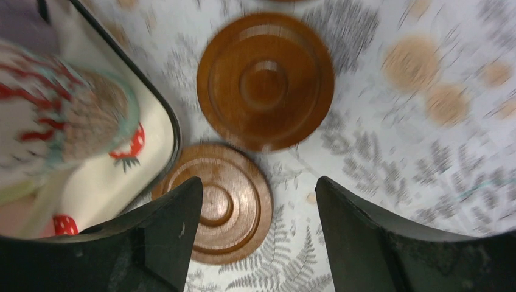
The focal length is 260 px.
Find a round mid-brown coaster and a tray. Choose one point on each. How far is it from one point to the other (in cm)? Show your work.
Round mid-brown coaster: at (237, 201), depth ≈ 23.1 cm
Tray: at (118, 176), depth ≈ 25.0 cm
Difference in the image plane ≈ 11.7 cm
Depth difference = 25.0 − 23.1 = 1.9 cm
Total distance = √(difference in the image plane² + depth difference²) = √(11.7² + 1.9²) = 11.9 cm
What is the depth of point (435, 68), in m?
0.193
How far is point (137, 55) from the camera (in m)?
0.230
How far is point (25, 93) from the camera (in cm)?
13.8
